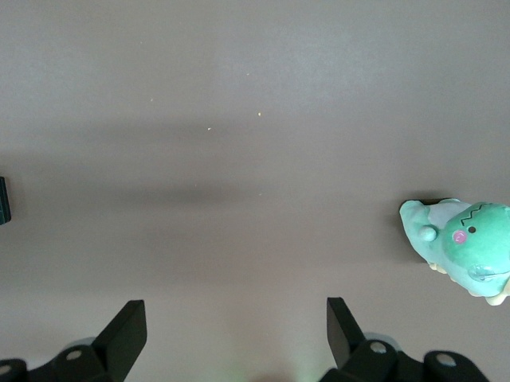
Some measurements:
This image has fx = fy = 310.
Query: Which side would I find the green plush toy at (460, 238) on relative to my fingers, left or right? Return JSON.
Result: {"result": "right"}
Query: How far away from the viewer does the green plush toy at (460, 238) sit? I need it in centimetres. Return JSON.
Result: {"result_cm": 39.0}
